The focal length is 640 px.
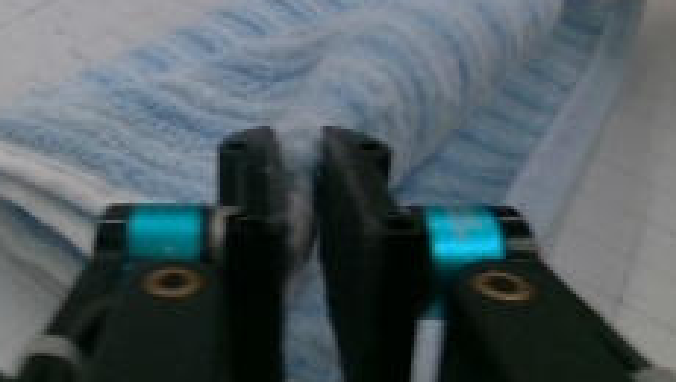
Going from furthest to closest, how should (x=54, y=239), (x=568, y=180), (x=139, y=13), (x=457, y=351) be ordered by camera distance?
(x=139, y=13) > (x=568, y=180) > (x=54, y=239) > (x=457, y=351)

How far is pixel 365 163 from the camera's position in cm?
9.4

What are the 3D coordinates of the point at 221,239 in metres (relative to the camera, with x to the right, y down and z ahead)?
(-0.015, 0.006, 0.079)

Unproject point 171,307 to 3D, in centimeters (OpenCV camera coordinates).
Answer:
(-1.7, 1.2, 6.4)

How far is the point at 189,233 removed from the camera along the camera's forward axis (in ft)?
0.26

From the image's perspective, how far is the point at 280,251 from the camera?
7.9cm

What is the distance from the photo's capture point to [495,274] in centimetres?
7.6

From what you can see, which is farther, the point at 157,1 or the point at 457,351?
the point at 157,1

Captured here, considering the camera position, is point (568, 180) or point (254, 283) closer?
point (254, 283)

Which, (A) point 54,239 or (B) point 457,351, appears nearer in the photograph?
(B) point 457,351

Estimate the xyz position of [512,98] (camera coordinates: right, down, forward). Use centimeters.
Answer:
(6.3, -3.4, 24.5)

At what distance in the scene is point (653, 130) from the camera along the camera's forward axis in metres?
0.26

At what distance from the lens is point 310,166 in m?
0.11

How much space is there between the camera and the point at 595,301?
0.631 feet

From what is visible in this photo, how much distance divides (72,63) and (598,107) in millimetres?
196

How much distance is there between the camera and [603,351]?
6.5cm

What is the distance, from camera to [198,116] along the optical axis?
0.607 feet

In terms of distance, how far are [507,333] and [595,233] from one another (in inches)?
6.20

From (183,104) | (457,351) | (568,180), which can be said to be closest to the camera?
(457,351)

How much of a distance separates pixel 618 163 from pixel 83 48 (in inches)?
7.68

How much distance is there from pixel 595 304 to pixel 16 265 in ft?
0.52

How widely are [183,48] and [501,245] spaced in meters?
0.17
